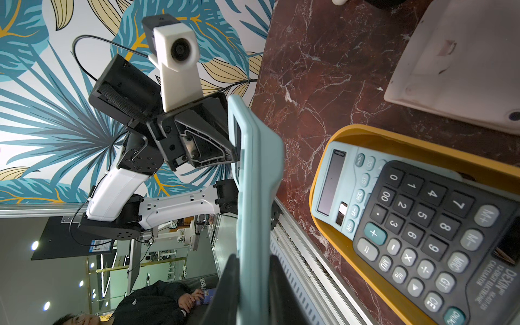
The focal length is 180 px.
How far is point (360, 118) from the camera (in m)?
0.314
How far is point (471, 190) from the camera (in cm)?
15.3
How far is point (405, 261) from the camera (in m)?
0.186
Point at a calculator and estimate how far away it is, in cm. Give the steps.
Pixel: (437, 236)
Edge pixels: (422, 311), (468, 184)
Apparent size = sqrt((468 - 422)^2 + (311 - 184)^2) = 135 px
Physical size ≈ 11.9 cm
Depth = focal length * physical size / apparent size = 180 * 11.9 / 135 = 15.9 cm
